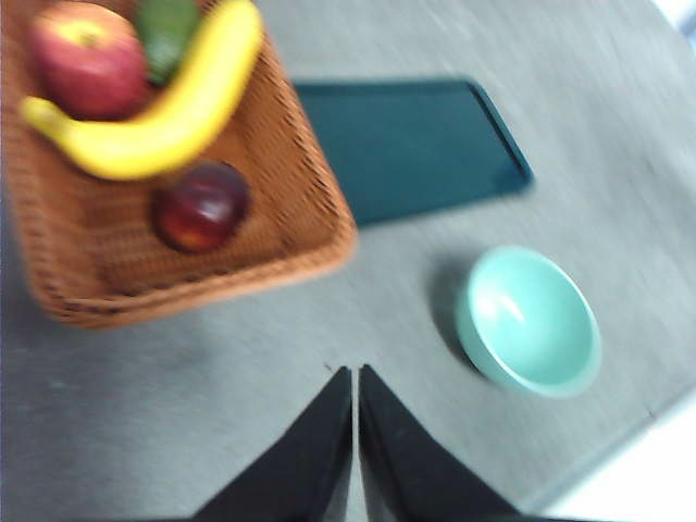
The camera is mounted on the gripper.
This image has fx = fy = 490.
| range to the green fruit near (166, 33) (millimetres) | 369 |
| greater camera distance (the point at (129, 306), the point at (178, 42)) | point at (178, 42) |
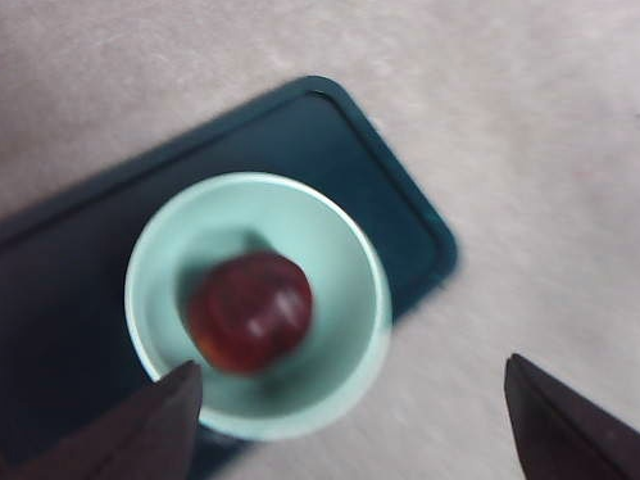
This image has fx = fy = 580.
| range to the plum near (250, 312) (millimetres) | 289 |
